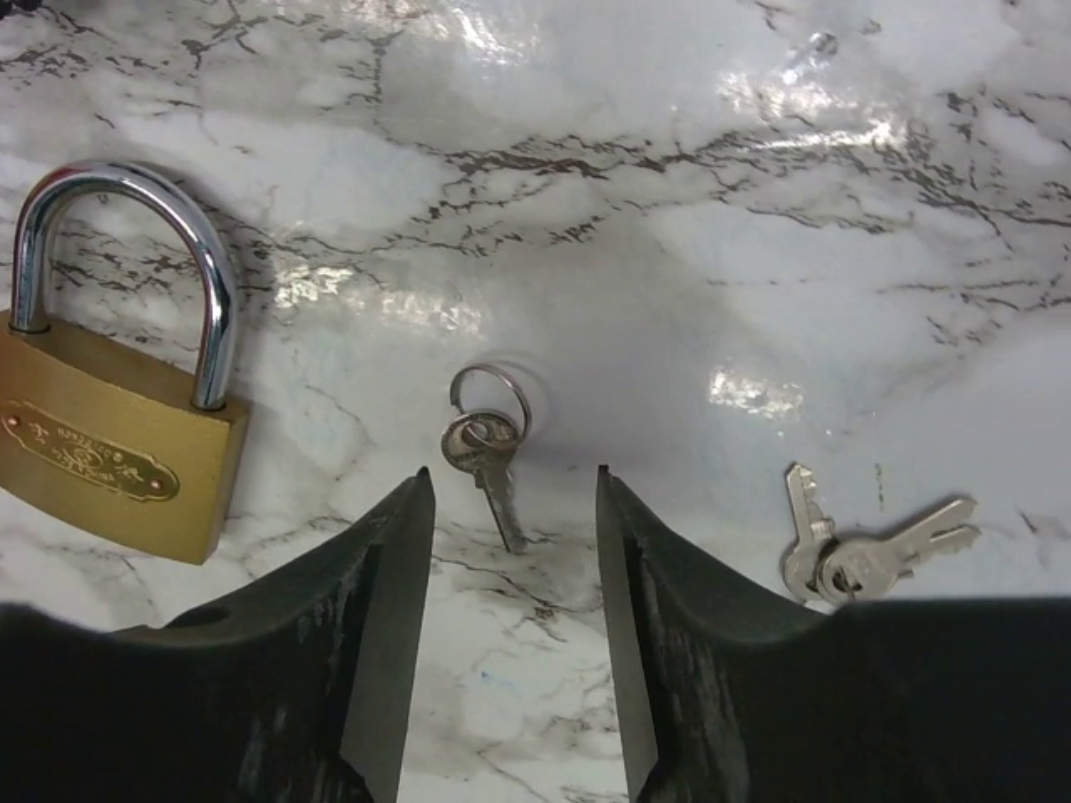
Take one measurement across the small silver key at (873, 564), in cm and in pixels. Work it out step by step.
Physical size: about 3.9 cm
Edge pixels: (819, 586), (972, 526)
Size in pixels = sqrt((972 - 819)^2 + (586 - 526)^2) = 164 px
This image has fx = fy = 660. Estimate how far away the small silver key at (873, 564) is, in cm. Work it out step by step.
Distance from the camera = focal length * physical size / size in pixels = 660 * 3.9 / 164 = 15.7 cm
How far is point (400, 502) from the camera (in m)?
0.123
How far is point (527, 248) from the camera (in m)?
0.148
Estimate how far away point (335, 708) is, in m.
0.080
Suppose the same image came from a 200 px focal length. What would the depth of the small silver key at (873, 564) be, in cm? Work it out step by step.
Distance from the camera = focal length * physical size / size in pixels = 200 * 3.9 / 164 = 4.8 cm
